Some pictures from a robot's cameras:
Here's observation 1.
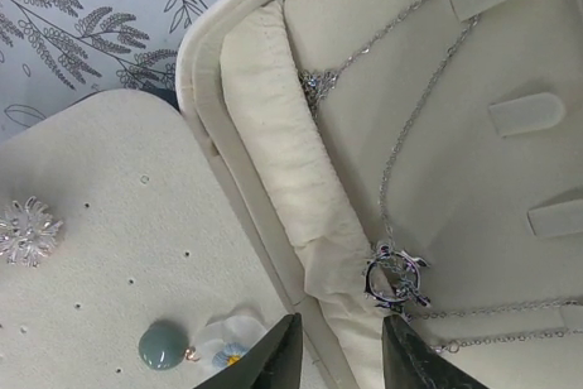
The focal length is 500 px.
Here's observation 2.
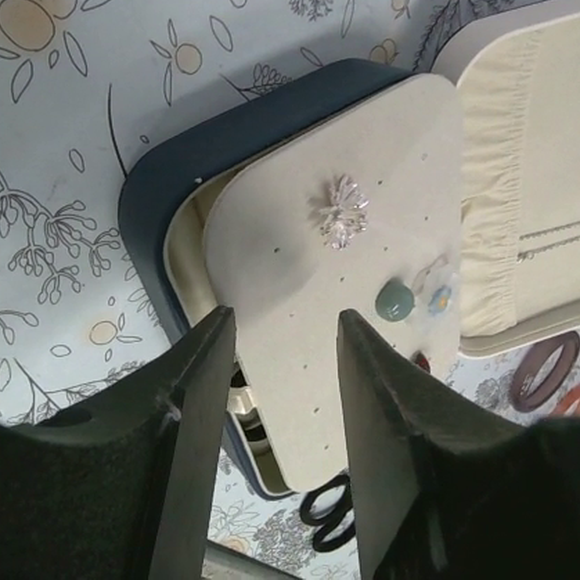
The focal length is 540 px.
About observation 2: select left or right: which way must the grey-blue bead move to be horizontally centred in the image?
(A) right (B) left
(B)
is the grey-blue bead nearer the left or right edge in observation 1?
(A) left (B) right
(A)
